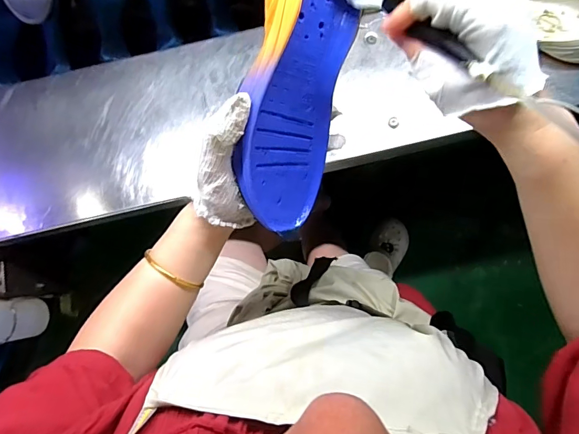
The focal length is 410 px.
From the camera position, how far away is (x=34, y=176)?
2.074 feet

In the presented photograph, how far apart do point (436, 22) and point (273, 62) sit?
11.7cm

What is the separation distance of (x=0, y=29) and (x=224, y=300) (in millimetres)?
614

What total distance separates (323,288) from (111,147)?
0.383m

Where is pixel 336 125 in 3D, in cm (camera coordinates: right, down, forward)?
(7.1, -13.6, 59.6)

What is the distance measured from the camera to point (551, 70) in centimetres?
57.5

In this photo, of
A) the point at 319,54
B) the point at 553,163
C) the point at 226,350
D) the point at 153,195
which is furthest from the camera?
the point at 153,195

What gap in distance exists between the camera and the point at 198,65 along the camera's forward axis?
0.629 meters

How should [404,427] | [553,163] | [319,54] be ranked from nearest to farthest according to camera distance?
[404,427] → [553,163] → [319,54]

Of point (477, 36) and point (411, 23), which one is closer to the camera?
point (477, 36)

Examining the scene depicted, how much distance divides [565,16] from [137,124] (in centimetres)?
64.8

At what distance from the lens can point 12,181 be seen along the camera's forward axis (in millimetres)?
634

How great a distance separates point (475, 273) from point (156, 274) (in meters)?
1.108

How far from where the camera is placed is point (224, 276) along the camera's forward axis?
0.675m

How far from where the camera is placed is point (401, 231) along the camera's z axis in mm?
1212

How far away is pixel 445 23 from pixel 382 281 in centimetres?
33.4

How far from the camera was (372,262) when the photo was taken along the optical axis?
1.174 meters

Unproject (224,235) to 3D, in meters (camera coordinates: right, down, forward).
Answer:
(-0.061, 0.017, 0.391)

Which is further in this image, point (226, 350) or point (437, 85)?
point (226, 350)

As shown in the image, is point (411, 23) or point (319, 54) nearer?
point (411, 23)

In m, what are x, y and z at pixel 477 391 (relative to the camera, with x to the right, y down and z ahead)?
(0.122, 0.112, 0.259)

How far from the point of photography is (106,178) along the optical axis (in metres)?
0.616

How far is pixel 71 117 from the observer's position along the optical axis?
635 millimetres
